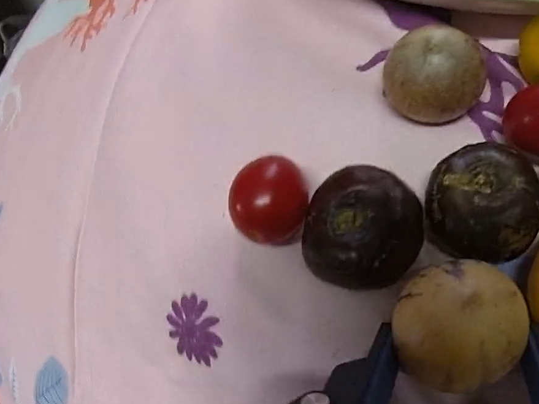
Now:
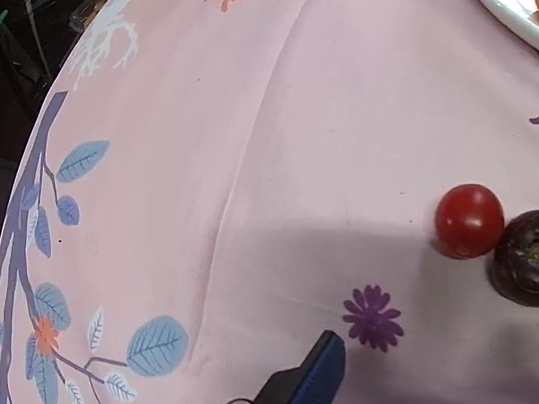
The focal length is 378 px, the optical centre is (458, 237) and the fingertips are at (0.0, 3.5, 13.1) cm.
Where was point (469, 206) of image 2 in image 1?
[259, 183]
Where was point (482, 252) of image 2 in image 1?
[282, 234]
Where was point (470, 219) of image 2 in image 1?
[260, 198]
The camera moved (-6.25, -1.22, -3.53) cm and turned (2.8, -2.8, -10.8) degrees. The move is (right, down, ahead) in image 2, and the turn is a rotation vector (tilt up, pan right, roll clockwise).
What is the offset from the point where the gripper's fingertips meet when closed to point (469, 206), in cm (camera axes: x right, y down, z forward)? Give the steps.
Same point in image 1: (259, 183)
Lens distortion: too large to triangulate
Depth by eye ≈ 15.0 cm
Right of the camera = (x − centre x) × depth ÷ focal length = (469 − 458) × 15.0 ÷ 378 = 0.4 cm
Down from the camera = (y − centre y) × depth ÷ focal length = (206 − 237) × 15.0 ÷ 378 = -1.2 cm
From the fingertips = (right, down, depth) − fingertips = (0.4, -1.2, 15.0) − (0.0, 3.5, 13.1) = (0.4, -4.7, 1.9) cm
Between the fingers? no
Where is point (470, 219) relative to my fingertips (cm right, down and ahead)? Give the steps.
Same point in image 1: (260, 198)
Lens distortion: too large to triangulate
Depth by eye ≈ 14.9 cm
Right of the camera = (x − centre x) × depth ÷ focal length = (470 − 458) × 14.9 ÷ 378 = 0.5 cm
Down from the camera = (y − centre y) × depth ÷ focal length = (219 − 237) × 14.9 ÷ 378 = -0.7 cm
From the fingertips = (right, down, depth) − fingertips = (0.5, -0.7, 14.9) − (0.0, 3.5, 13.1) = (0.5, -4.2, 1.8) cm
Between the fingers? no
